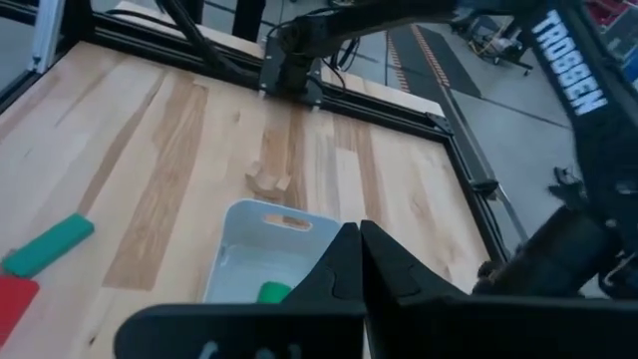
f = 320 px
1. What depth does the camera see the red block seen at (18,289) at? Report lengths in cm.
28.1 cm or so.
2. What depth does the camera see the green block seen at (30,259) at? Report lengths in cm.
29.9 cm or so.
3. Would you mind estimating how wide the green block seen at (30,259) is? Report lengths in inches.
My estimate is 1.1 in.
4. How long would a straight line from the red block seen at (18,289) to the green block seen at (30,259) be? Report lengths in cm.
Approximately 2.9 cm.
